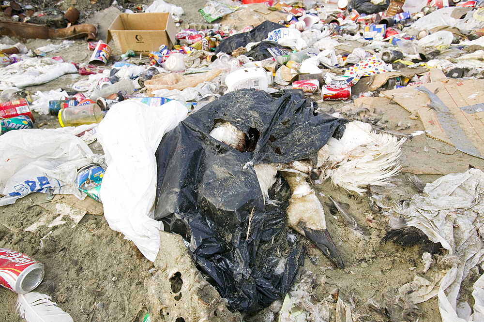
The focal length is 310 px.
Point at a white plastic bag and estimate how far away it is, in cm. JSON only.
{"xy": [135, 168], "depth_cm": 68.6}
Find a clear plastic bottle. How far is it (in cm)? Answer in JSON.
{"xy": [80, 115], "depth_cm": 108.2}
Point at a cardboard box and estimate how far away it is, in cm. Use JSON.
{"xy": [143, 32], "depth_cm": 181.9}
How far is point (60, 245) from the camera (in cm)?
71.9
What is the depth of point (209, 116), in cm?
79.4
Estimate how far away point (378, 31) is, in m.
1.771
